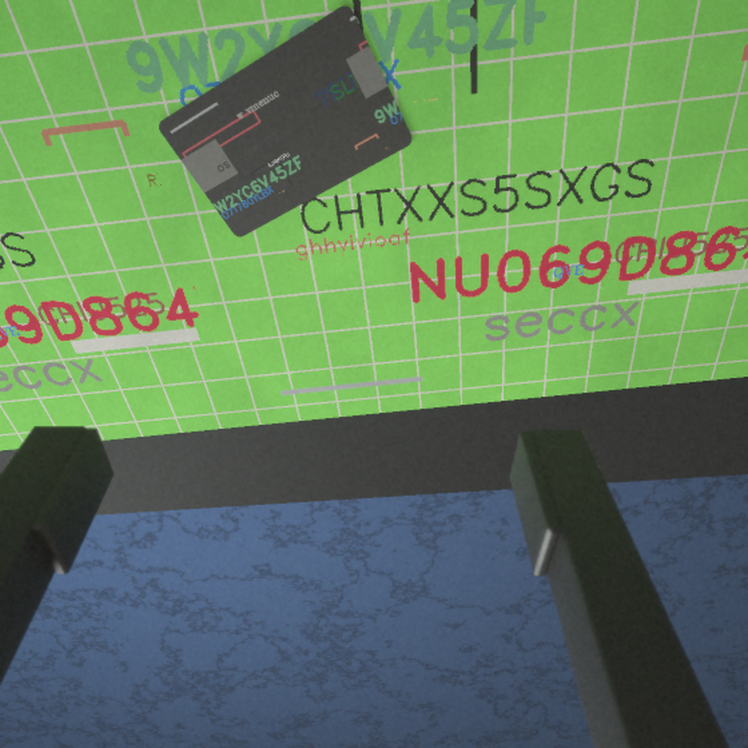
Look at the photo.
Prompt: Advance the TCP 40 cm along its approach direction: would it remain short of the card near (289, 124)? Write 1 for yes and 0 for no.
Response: 0

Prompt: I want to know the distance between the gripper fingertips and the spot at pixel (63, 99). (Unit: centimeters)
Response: 19.7 cm

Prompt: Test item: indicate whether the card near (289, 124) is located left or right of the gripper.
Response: Left

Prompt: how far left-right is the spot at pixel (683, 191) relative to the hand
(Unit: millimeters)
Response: Right by 144 mm

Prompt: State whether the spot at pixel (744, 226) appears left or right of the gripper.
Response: Right

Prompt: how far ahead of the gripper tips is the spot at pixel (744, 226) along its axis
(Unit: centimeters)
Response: 17.0 cm

